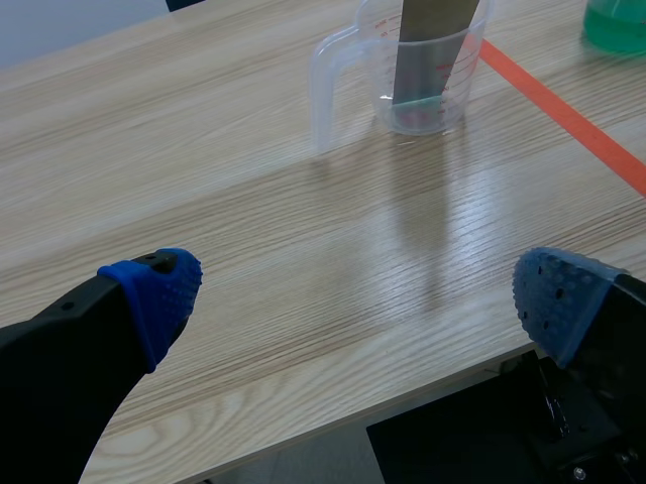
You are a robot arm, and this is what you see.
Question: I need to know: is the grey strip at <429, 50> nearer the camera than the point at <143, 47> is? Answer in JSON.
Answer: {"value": true}

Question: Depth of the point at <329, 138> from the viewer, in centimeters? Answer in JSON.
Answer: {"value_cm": 32.1}

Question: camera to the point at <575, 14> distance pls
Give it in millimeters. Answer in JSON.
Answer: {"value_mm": 374}

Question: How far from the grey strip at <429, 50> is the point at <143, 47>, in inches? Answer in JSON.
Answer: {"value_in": 16.6}

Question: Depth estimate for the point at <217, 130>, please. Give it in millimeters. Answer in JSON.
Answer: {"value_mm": 379}

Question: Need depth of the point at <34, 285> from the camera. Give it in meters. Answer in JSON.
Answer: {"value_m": 0.306}

